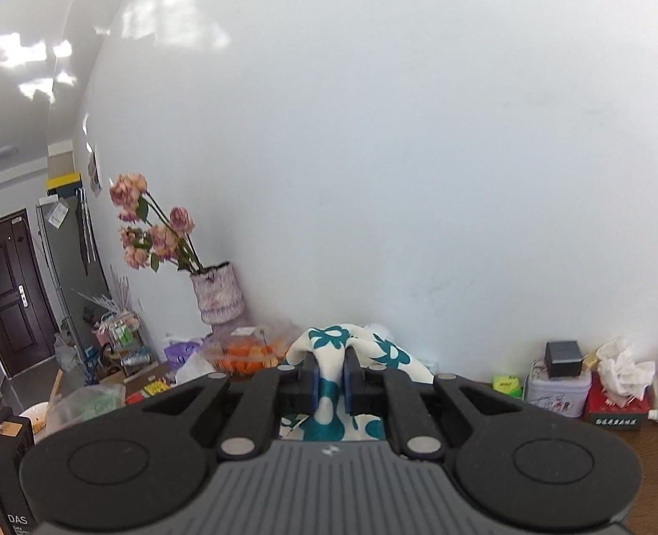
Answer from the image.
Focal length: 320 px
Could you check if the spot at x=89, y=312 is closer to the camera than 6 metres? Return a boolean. true
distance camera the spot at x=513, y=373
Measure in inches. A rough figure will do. 18 inches
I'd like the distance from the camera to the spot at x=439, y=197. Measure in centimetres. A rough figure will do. 47 centimetres
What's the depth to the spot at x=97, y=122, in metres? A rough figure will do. 1.55 metres
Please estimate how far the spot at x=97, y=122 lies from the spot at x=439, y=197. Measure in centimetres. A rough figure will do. 223 centimetres
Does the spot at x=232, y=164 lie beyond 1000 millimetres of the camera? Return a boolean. false
